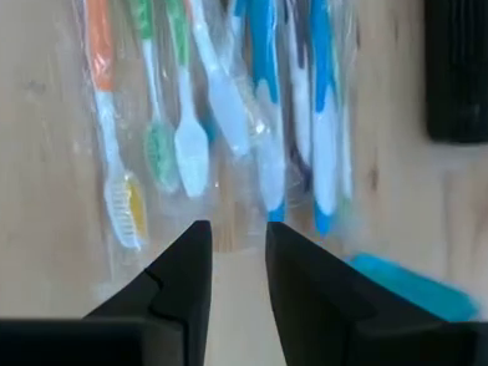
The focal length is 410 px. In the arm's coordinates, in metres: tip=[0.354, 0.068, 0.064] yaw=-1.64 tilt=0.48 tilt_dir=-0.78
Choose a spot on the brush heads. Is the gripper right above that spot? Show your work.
Brush heads: pixel (189, 167)
Going straight down, the gripper lands at: (168, 208)
Gap right in the picture ≈ 0.009 m
Gap up in the picture ≈ 0.020 m
Picture right, in the arm's axes = (cos(yaw), sin(yaw)) = (cos(-1.64), sin(-1.64)) = (-0.069, -0.998)
Picture up, in the arm's axes = (-sin(yaw), cos(yaw)) = (0.998, -0.069)
Move = gap right × picture right + gap up × picture up = 0.009 × (-0.069, -0.998) + 0.020 × (0.998, -0.069) = (0.019, -0.010) m
Goal = tip + move = (0.354, 0.068) + (0.019, -0.010) = (0.373, 0.058) m
Distance to move = √(0.019² + (-0.010)²) = 0.021 m
Lined up (within 0.02 m)? 0.021 ≥ 0.02, so no
